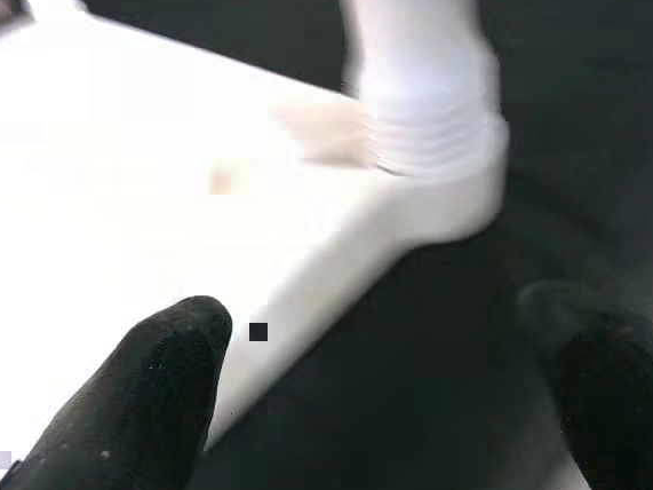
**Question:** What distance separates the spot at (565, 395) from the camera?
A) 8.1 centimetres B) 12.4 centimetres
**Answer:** A)

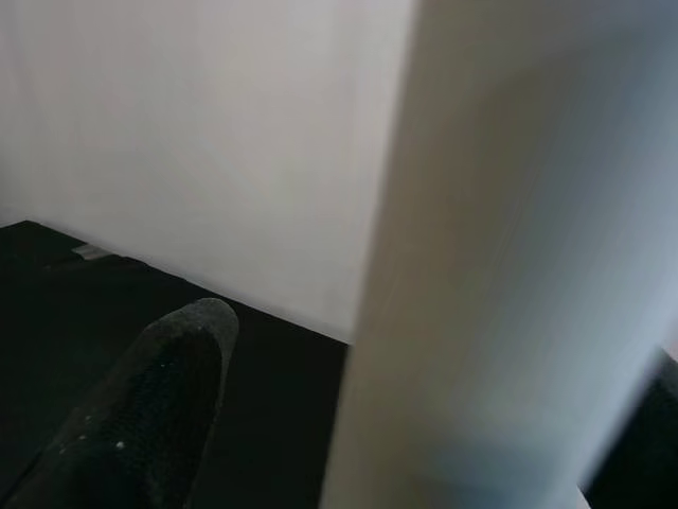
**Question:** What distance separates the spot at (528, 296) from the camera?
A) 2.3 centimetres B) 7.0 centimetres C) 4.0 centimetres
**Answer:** B)

